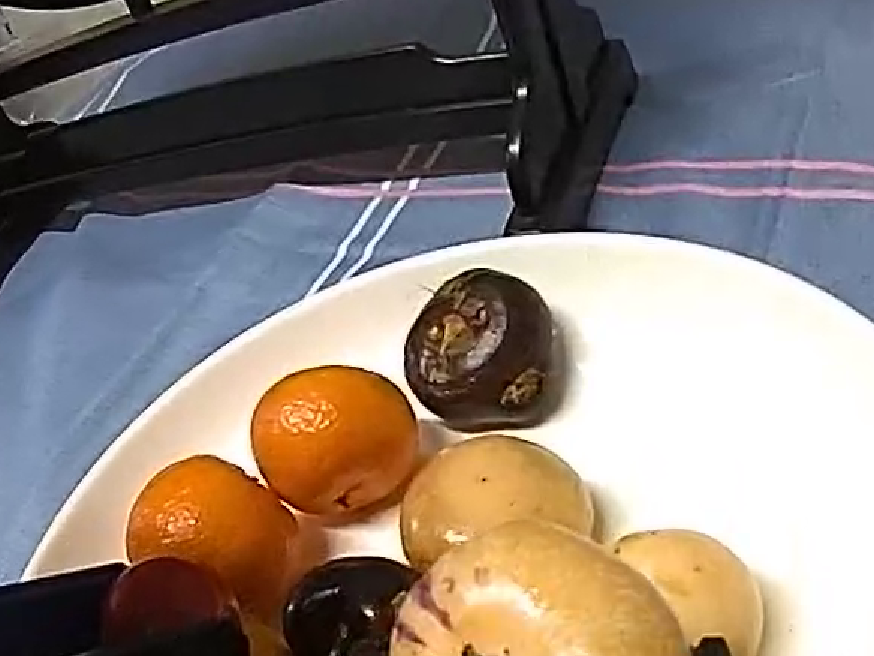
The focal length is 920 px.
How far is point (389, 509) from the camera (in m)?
0.251
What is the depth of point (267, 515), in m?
0.223
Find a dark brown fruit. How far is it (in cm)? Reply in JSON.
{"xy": [479, 357], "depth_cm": 25.2}
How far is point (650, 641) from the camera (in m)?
0.107
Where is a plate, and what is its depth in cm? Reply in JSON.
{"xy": [728, 405], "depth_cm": 23.4}
